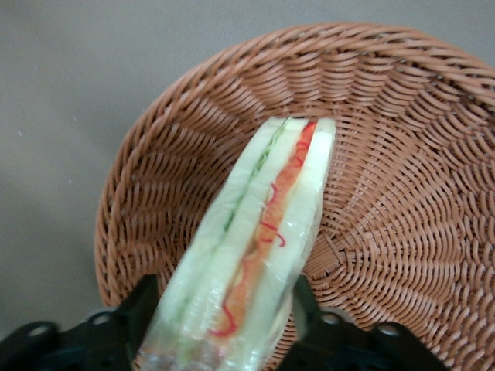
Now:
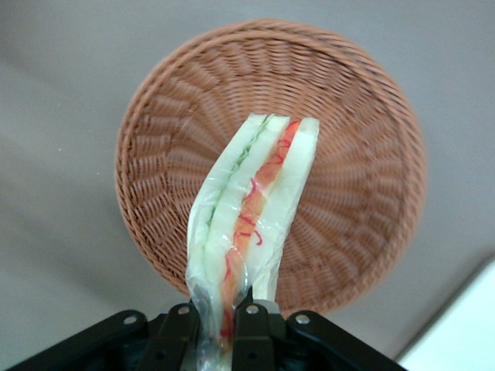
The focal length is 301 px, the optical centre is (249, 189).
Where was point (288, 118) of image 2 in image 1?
moved
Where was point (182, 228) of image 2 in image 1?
hidden
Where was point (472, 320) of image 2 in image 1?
out of view
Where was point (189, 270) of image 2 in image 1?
moved
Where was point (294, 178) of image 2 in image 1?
moved
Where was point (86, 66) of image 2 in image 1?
[95, 25]
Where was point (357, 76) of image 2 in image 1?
out of view
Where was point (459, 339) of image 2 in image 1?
out of view
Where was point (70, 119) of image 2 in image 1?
[49, 95]
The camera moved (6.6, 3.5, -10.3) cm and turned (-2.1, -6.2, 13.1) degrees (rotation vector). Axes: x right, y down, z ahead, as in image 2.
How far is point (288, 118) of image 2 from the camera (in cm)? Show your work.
Same point in image 1: it moved, so can't triangulate
Depth by eye: about 18.7 cm
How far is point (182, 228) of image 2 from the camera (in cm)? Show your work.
Same point in image 1: hidden, so can't triangulate
Depth by eye: about 35.1 cm
